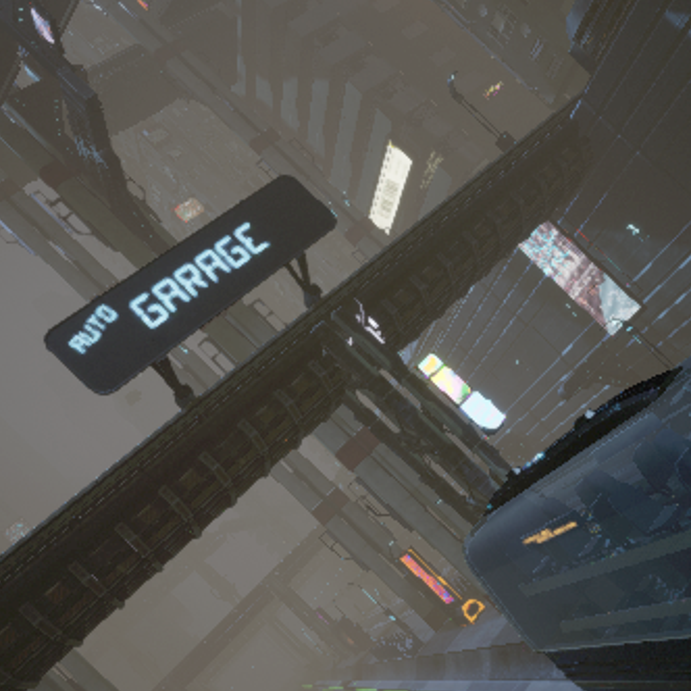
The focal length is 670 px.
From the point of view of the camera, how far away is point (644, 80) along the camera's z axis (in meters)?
23.0

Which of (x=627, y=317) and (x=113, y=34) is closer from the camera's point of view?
(x=627, y=317)

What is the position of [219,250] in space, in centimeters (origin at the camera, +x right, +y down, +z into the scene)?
(-303, -222, 1824)

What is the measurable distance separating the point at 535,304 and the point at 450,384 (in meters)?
14.5

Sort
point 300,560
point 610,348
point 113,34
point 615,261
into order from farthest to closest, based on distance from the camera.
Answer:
point 113,34, point 300,560, point 610,348, point 615,261

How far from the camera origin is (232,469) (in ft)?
60.1

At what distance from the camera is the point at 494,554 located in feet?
43.7

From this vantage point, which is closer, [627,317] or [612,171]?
[612,171]

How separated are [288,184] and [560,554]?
12.8 metres

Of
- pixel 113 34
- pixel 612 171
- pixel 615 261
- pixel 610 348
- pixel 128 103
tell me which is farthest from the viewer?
pixel 113 34

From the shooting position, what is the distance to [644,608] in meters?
8.93

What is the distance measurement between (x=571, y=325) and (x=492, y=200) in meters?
11.6

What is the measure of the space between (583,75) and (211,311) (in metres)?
30.7

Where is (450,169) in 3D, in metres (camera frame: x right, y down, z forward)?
(7.97, -12.32, 50.48)

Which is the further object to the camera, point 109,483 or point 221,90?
point 221,90

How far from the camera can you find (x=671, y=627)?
949 cm

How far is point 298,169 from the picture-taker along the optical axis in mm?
49345

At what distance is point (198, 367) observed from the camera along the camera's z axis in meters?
41.6

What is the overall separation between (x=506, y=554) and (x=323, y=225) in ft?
34.7

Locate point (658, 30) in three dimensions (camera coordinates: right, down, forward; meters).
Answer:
(10.01, -9.77, 21.75)

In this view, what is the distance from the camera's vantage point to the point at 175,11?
51.8m

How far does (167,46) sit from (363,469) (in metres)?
36.7

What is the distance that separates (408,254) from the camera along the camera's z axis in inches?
857
